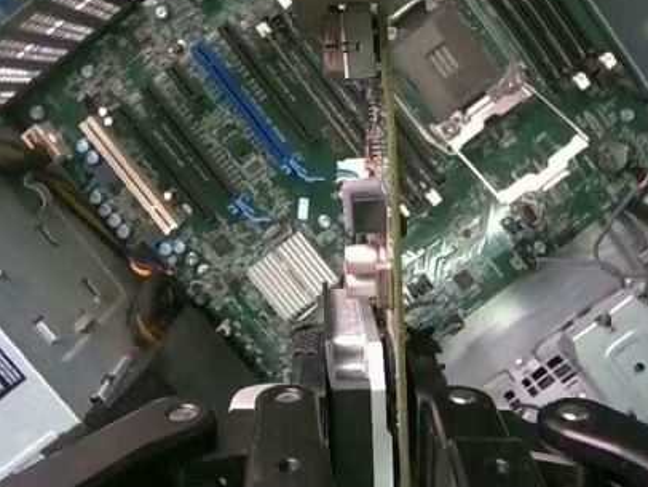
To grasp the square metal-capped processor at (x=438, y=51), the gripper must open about 4.8 centimeters.
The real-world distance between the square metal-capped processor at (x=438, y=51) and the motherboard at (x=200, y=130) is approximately 15.5 centimeters.
